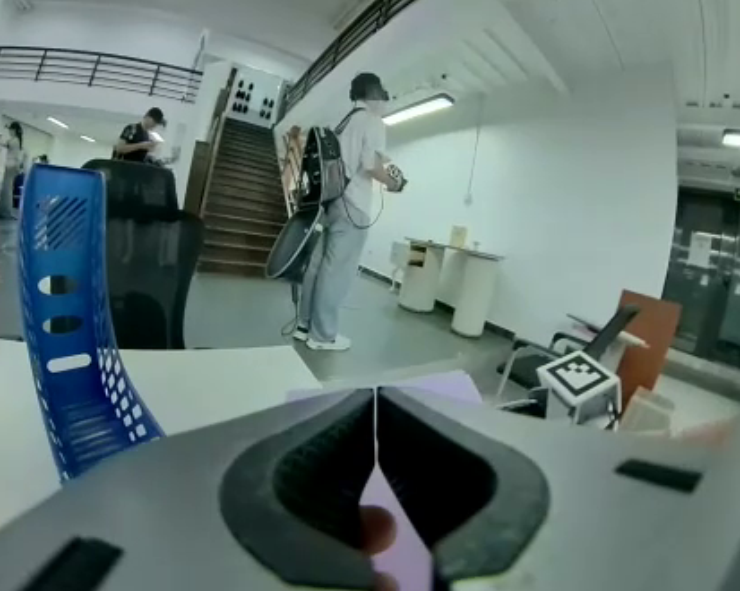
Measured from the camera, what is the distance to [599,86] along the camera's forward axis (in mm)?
1455

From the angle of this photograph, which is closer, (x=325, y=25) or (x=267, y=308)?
(x=267, y=308)

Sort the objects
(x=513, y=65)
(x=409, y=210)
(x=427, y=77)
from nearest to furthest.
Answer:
(x=513, y=65)
(x=427, y=77)
(x=409, y=210)

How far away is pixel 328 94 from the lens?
117.54 inches

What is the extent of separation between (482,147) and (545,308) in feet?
5.87

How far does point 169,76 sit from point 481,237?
22.856 feet

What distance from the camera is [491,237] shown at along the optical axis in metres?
2.53

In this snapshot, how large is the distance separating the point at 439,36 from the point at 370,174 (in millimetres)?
1534

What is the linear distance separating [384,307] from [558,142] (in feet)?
7.49

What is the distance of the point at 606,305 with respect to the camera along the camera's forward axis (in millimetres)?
1708

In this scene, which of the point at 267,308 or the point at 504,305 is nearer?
the point at 267,308

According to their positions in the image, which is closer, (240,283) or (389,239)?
(240,283)

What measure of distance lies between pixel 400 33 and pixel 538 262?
7.958 feet

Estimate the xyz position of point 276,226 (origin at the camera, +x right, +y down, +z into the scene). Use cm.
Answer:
(-125.2, -90.2, 342.0)

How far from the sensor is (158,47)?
3487 mm

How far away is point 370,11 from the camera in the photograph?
2360 millimetres

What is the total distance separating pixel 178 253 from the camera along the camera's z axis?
0.76 m

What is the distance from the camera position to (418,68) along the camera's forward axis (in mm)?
2210

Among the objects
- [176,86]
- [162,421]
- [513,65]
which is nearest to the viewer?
[162,421]

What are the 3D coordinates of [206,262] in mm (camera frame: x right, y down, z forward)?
(-1666, -300, 2508)

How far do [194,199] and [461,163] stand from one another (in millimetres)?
2834

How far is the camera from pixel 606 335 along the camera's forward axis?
3.451 ft

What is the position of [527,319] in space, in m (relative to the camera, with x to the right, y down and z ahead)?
(1.418, 0.250, 2.265)
